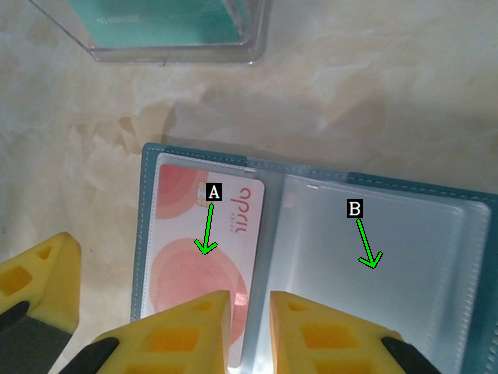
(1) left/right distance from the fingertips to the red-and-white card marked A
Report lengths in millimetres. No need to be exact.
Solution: left 21
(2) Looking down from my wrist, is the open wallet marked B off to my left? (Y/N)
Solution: N
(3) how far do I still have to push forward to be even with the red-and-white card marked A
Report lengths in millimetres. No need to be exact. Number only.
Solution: 44
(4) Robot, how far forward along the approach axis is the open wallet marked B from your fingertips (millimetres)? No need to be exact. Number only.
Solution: 19
